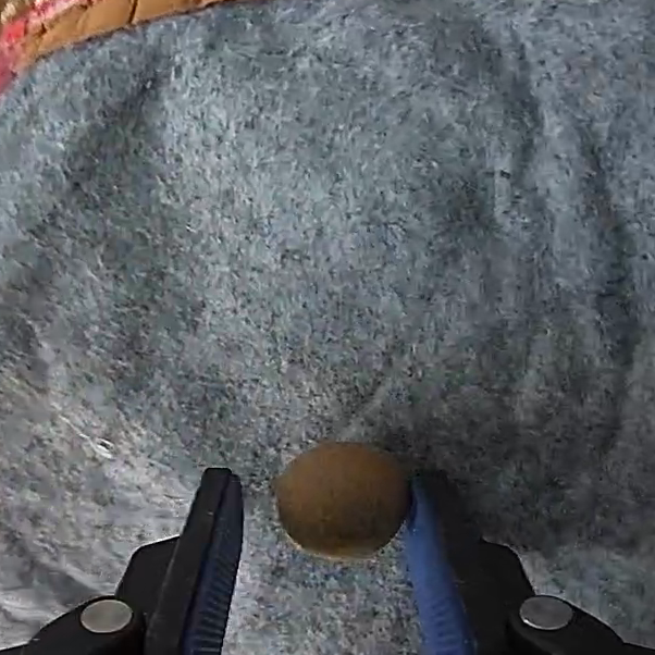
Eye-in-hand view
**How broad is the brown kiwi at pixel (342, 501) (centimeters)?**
2.3 cm.

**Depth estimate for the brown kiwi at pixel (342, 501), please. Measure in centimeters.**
10.7 cm.

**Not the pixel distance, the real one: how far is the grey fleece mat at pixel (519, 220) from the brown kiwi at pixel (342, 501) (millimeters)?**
55 mm.

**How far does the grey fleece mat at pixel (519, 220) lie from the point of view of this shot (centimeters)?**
10.7 cm.

